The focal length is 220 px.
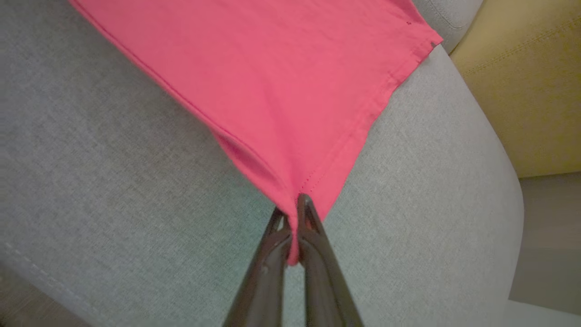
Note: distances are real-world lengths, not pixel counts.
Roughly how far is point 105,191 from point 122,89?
6.6 centimetres

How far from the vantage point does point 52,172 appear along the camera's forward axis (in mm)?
131

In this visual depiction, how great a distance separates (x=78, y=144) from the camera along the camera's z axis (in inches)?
5.30

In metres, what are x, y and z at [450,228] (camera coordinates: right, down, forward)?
(0.176, 0.051, 0.245)

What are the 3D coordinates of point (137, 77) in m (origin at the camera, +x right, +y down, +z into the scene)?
(-0.102, -0.069, 0.145)

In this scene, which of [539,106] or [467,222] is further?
[539,106]

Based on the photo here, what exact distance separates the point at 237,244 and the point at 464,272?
0.256m

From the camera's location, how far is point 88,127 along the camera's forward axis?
136mm

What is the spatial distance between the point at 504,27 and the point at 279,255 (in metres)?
0.584

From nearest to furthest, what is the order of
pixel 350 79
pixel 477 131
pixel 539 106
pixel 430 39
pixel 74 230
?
pixel 74 230 < pixel 350 79 < pixel 430 39 < pixel 477 131 < pixel 539 106

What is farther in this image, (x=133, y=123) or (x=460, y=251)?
(x=460, y=251)

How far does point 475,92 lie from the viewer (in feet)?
1.376

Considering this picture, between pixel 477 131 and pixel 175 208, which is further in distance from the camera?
pixel 477 131

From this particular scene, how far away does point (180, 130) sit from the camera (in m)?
0.152

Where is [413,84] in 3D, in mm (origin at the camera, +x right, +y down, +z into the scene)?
(139, -111, 253)

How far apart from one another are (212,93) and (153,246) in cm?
10.6

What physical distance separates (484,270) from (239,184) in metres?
0.312

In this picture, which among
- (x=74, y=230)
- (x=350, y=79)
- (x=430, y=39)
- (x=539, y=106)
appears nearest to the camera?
(x=74, y=230)

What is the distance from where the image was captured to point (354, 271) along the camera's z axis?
0.190 meters

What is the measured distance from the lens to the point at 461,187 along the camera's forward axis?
10.43 inches

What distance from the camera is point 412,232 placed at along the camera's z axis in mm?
220

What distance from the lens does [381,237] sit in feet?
0.669
